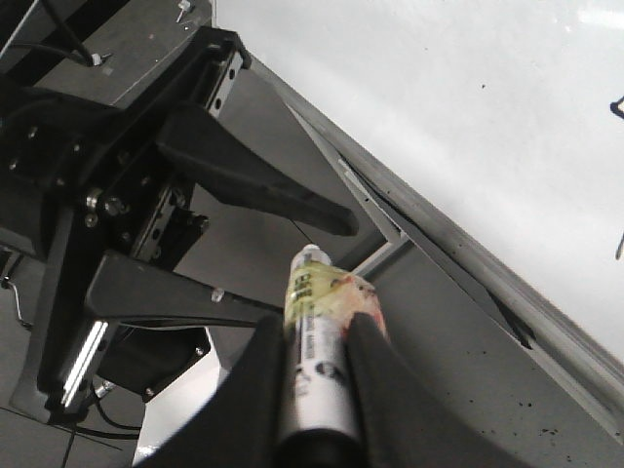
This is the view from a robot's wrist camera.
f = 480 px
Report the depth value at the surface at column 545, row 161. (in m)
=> 0.245
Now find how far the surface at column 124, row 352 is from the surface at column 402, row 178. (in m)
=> 0.343
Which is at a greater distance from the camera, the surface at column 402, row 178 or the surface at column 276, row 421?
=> surface at column 402, row 178
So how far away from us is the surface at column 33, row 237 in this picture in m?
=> 0.163
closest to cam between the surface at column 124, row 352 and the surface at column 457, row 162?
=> surface at column 457, row 162
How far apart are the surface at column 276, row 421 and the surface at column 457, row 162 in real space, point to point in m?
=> 0.257
